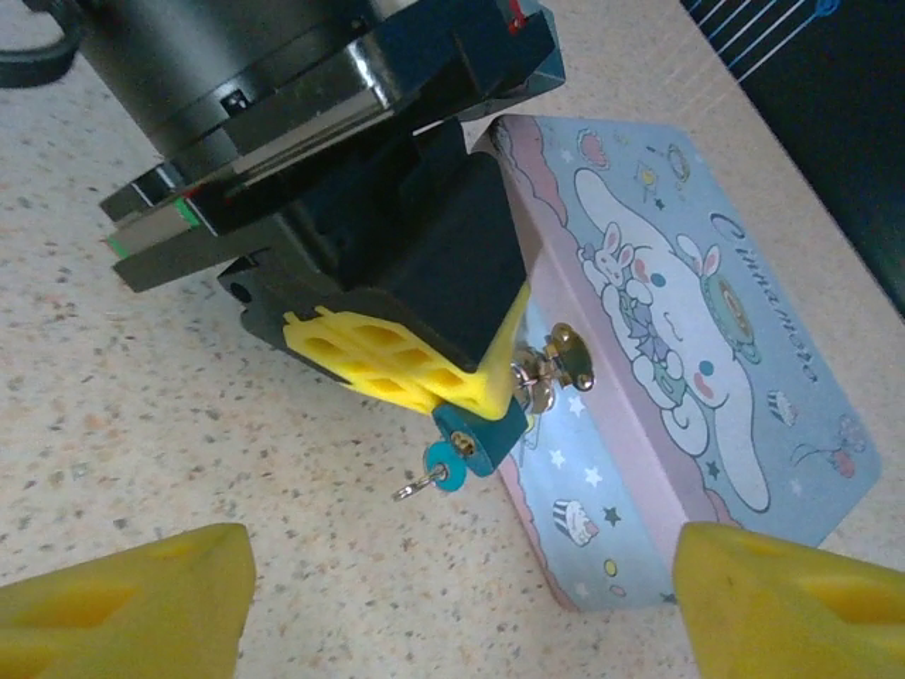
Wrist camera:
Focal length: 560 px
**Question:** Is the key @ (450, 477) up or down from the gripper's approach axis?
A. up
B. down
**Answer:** B

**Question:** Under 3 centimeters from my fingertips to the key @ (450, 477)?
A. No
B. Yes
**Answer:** A

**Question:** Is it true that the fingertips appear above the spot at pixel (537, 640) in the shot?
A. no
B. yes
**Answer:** B

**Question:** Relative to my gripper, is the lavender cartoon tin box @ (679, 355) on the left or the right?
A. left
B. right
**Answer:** B

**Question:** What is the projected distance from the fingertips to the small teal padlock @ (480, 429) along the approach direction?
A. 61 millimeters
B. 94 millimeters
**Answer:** A

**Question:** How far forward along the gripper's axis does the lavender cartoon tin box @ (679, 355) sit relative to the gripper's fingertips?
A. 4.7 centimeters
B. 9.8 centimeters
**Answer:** B

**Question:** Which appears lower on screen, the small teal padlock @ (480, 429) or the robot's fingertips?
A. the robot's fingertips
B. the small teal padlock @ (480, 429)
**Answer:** A

